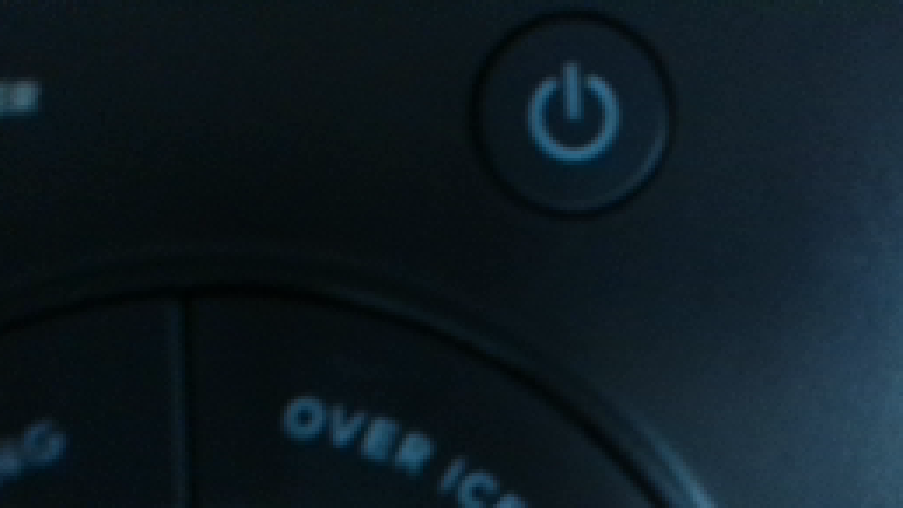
The blue power button at (572, 99) is roughly 0.01 m across.
The blue power button at (572, 99) has a depth from the camera of 0.07 m.
